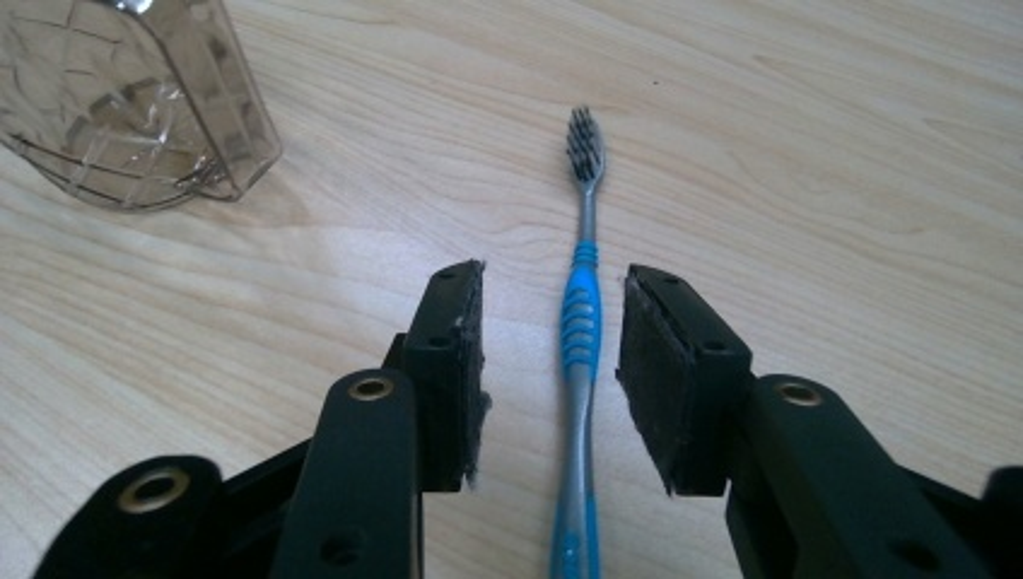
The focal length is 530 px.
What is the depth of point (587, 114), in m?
0.196
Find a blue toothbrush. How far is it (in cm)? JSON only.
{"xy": [573, 553], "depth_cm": 13.4}
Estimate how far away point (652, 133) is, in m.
0.214
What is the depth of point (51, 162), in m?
0.161
